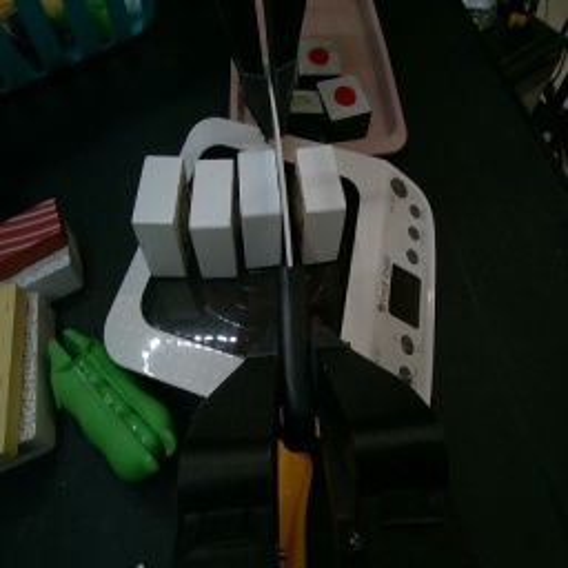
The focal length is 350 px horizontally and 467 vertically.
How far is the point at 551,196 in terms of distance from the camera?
254 mm

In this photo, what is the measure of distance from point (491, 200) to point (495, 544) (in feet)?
0.563

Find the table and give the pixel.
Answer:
(489, 200)

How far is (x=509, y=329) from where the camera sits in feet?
0.695

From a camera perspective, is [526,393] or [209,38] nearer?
[526,393]

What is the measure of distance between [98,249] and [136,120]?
0.095m

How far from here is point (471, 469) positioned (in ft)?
0.594

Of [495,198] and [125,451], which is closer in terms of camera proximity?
[125,451]

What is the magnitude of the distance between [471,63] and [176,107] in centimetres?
26.6

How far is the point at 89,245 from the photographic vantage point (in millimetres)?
227

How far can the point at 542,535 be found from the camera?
0.169 metres

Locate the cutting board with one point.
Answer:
[411,278]

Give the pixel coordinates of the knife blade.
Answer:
[271, 134]

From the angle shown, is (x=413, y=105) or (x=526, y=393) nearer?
(x=526, y=393)

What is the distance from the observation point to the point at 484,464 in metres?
0.182

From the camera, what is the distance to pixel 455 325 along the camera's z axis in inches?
8.36

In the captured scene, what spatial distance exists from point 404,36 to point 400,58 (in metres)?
0.028

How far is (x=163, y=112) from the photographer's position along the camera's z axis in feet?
0.916

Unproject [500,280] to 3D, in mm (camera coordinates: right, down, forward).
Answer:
(141, -3, 225)

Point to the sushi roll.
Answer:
(260, 205)

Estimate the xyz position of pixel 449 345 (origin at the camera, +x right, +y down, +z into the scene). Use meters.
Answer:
(0.098, 0.026, 0.208)
